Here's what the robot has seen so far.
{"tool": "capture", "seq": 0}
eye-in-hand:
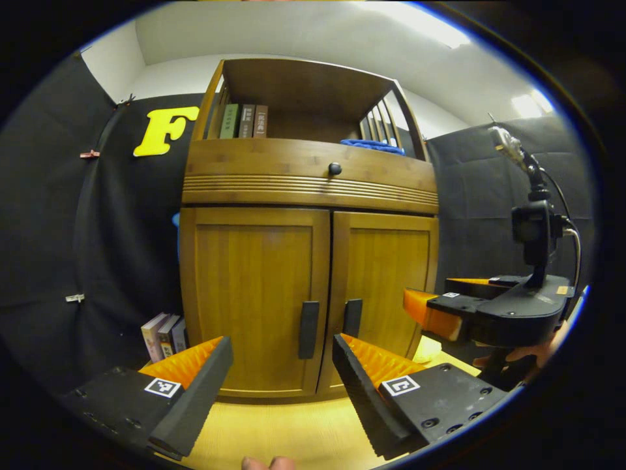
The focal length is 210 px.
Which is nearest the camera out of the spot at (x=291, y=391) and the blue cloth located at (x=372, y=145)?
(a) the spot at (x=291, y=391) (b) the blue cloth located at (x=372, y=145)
a
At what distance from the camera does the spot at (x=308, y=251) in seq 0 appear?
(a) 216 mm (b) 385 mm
b
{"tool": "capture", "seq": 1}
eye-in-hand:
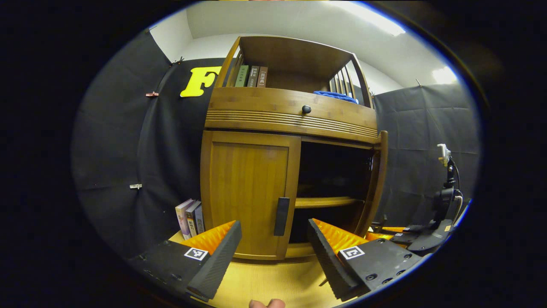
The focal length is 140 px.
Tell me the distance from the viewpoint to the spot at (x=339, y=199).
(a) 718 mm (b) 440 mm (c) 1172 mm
b
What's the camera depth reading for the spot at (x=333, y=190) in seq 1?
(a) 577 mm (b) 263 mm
a
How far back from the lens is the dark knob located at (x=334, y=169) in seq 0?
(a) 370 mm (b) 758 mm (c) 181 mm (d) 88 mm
a
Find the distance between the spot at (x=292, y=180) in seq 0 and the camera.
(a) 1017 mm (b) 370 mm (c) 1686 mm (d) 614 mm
b
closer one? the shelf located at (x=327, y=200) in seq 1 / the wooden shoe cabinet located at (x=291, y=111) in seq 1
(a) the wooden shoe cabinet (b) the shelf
a
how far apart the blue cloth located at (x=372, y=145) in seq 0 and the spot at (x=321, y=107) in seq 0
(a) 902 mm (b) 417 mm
b
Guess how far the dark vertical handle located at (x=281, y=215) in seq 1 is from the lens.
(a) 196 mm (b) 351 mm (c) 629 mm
b
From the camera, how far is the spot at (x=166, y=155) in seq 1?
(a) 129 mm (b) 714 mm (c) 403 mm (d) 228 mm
b
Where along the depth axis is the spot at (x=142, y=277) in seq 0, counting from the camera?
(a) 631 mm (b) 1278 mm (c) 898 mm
a
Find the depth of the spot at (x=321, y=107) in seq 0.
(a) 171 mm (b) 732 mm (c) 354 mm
b
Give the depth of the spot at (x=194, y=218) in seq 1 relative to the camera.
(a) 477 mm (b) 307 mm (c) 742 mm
a
